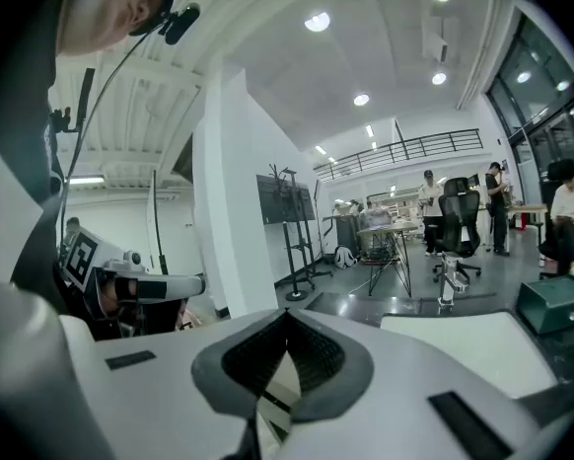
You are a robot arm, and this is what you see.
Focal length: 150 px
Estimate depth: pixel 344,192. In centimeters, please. 635.4 cm from the camera.
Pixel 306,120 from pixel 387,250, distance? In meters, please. Roughly 5.853 m in a straight line.
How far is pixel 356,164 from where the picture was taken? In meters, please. I'd estimate 6.201 m.
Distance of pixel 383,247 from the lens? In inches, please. Roughly 97.8 in from the viewpoint.
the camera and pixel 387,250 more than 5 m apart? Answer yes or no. No.
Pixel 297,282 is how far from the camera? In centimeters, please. It's roughly 233.8 cm from the lens.
